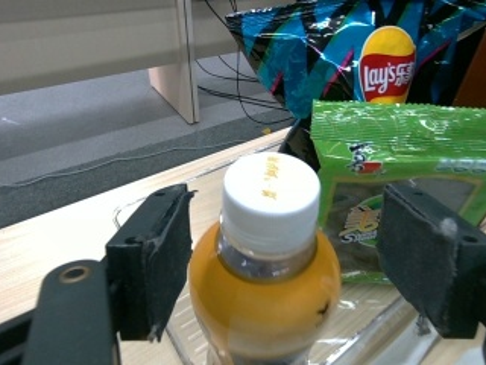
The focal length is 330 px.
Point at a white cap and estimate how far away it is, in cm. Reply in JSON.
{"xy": [272, 183], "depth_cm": 9.9}
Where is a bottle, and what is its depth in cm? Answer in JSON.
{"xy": [263, 266], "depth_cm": 10.3}
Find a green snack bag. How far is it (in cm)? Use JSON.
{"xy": [453, 149], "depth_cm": 17.7}
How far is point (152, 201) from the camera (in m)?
0.089
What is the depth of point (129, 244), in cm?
6.9
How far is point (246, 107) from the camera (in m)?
1.844
